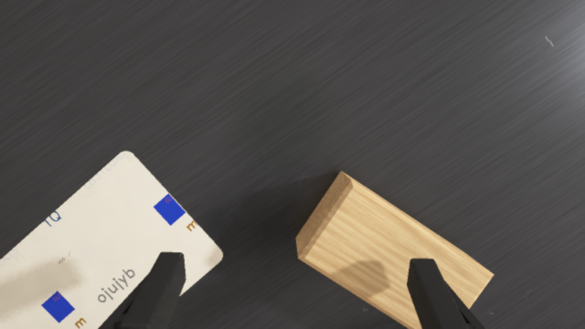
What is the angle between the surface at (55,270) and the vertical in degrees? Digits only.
90
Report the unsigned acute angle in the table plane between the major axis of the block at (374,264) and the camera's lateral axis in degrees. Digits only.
34
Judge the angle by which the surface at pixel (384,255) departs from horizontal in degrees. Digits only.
0
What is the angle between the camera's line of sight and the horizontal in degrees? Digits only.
84
